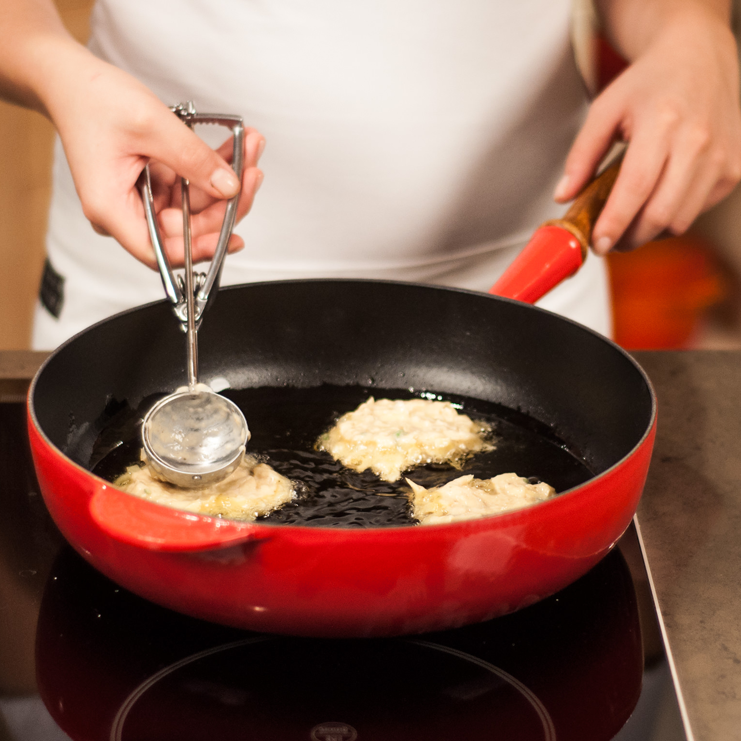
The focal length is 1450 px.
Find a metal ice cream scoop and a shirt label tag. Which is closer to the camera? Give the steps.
Metal ice cream scoop: pixel (195, 408), depth ≈ 63.8 cm
Shirt label tag: pixel (51, 290), depth ≈ 90.3 cm
Compare the depths: 63.8 < 90.3
Closer to the camera: metal ice cream scoop
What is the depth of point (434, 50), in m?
0.82
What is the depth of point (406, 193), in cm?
84.9
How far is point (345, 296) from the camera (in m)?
0.75
